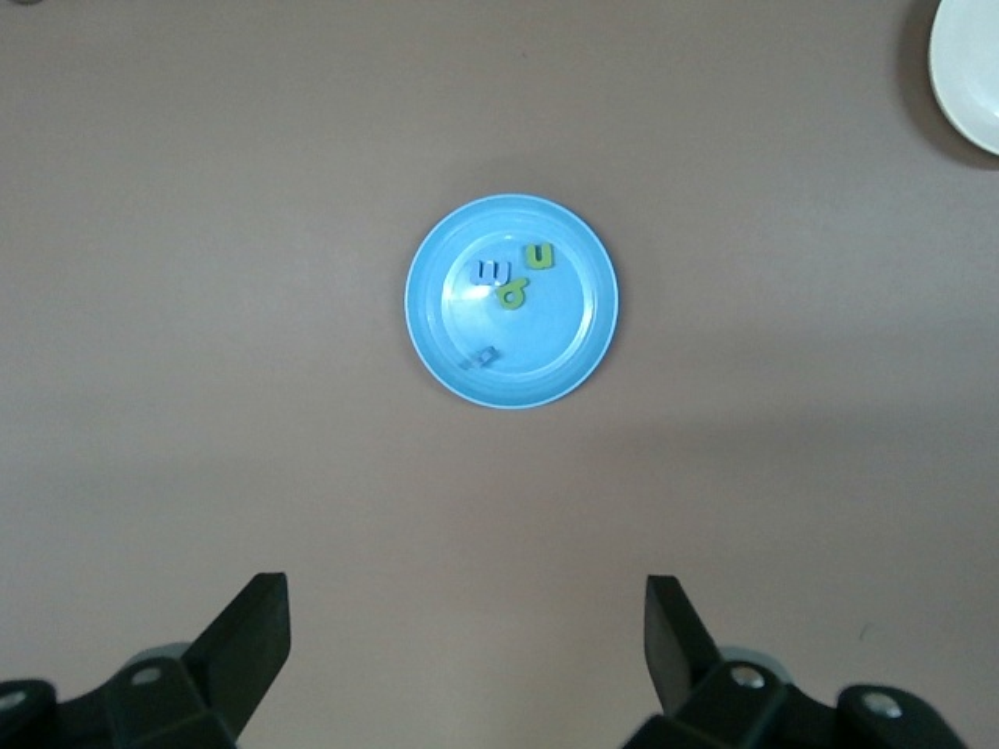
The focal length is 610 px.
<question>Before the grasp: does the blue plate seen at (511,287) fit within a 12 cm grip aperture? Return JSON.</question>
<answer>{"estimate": false}</answer>
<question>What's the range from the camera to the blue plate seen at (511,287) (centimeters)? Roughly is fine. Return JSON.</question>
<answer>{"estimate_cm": 58}</answer>
